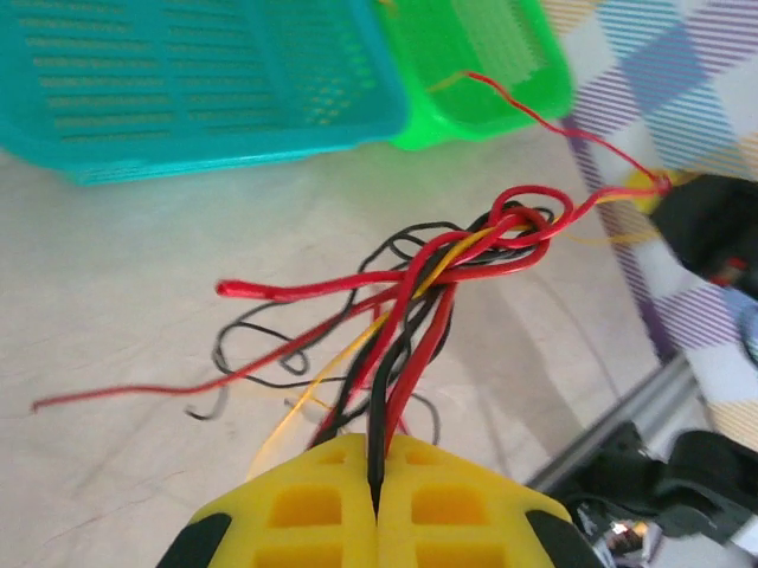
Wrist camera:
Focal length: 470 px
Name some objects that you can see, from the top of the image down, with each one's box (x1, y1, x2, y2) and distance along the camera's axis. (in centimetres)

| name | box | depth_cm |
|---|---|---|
| teal plastic basket | [0, 0, 407, 183] | 32.8 |
| green plastic basket | [378, 0, 572, 150] | 54.7 |
| checkered cloth | [542, 0, 758, 450] | 63.2 |

